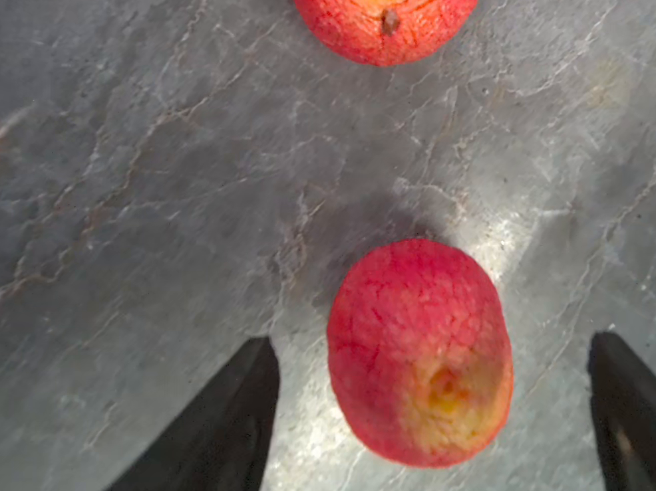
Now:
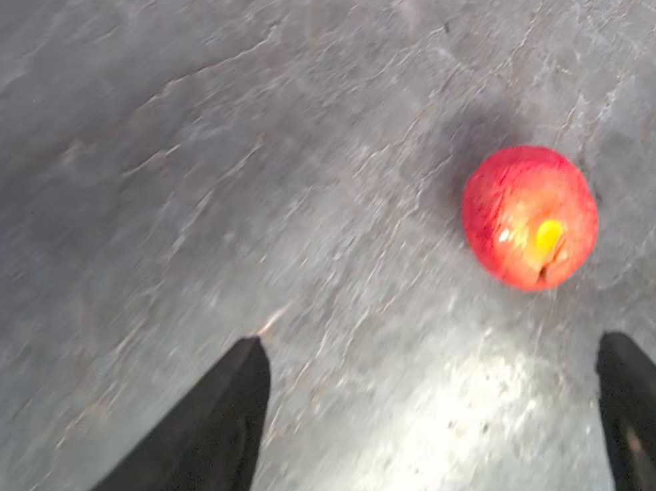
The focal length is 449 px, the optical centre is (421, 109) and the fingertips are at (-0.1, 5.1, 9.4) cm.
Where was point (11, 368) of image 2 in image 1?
out of view
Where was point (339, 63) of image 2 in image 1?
out of view
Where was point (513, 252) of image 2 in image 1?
out of view
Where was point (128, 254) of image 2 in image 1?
out of view
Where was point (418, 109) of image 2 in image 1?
out of view
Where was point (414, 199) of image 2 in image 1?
out of view
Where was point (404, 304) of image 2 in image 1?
[223, 107]
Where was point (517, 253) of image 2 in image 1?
out of view
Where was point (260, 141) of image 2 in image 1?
out of view
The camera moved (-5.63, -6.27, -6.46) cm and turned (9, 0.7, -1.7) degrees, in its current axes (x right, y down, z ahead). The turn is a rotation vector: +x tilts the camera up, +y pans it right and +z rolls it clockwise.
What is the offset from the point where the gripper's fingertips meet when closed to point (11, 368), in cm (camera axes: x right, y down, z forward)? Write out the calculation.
Same point in image 1: out of view, so can't triangulate
Estimated depth ≈ 16.5 cm
Right of the camera ≈ -15.1 cm
Down from the camera ≈ 8.9 cm
From the fingertips = (right, down, depth) - fingertips = (-15.1, 8.9, 16.5) - (-0.1, 5.1, 9.4) = (-15.0, 3.8, 7.1) cm
Between the fingers? no
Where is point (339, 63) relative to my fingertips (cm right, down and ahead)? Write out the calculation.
Same point in image 1: out of view, so can't triangulate
Estimated depth ≈ 21.2 cm
Right of the camera ≈ -3.8 cm
Down from the camera ≈ -2.0 cm
From the fingertips = (right, down, depth) - fingertips = (-3.8, -2.0, 21.2) - (-0.1, 5.1, 9.4) = (-3.7, -7.1, 11.8) cm
Between the fingers? no
